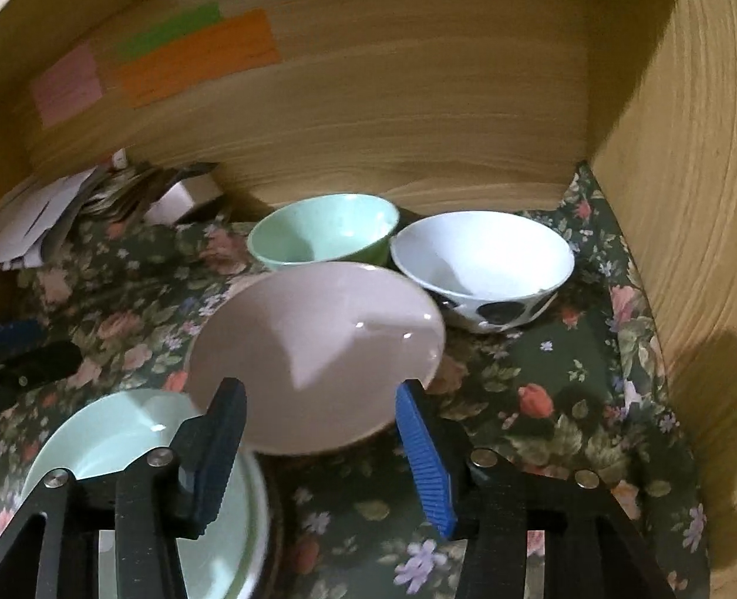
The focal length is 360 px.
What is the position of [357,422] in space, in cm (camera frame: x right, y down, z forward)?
(-0.6, 7.8, 22.2)

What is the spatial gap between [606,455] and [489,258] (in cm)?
20.1

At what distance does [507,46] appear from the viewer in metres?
0.27

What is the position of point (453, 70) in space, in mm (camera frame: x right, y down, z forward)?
(90, -221, 296)

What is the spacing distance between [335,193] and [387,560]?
36.4 cm

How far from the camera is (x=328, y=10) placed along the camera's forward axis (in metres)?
0.26

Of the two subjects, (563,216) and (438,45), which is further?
(563,216)

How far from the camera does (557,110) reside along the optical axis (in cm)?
30.3

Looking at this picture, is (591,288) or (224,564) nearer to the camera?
(224,564)

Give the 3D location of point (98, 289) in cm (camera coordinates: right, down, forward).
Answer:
(-32.8, -1.2, 35.5)

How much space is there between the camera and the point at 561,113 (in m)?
0.30

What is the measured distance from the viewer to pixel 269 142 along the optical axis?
14.46 inches

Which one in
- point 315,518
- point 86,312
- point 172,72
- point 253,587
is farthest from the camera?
point 86,312

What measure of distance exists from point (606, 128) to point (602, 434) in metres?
0.27

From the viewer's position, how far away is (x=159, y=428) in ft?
0.69

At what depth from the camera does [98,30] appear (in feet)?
0.82

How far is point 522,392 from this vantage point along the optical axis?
22.9 cm

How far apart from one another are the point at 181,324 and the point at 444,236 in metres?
0.27

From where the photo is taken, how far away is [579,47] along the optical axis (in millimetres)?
250

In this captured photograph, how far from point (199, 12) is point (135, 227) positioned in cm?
24.7

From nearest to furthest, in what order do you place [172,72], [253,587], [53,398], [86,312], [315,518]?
[253,587], [315,518], [53,398], [172,72], [86,312]

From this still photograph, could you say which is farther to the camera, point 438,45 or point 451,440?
point 438,45

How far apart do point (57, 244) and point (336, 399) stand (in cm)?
33.8
